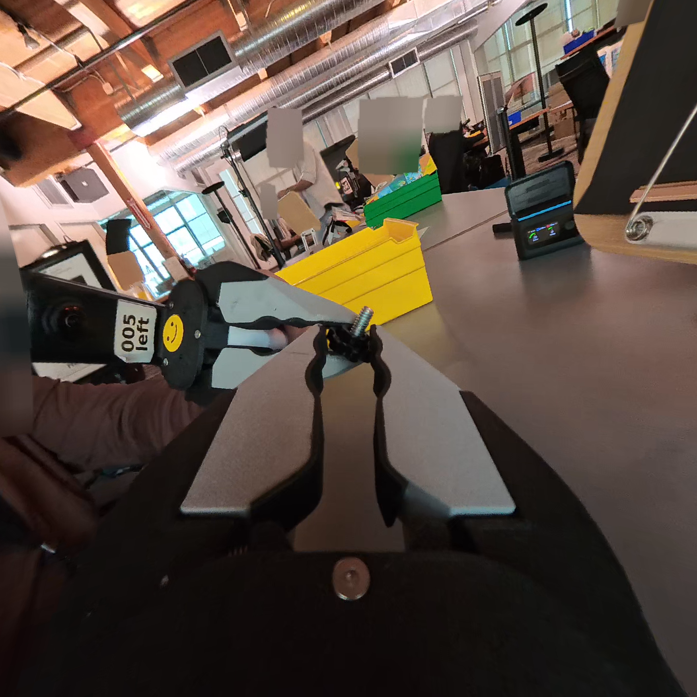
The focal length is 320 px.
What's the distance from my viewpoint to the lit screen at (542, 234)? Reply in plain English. The lit screen at (542, 234) sits about 39.4 cm away.
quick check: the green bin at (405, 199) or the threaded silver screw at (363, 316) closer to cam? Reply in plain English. The threaded silver screw is closest.
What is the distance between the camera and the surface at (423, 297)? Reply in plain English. I'd estimate 43.0 cm.
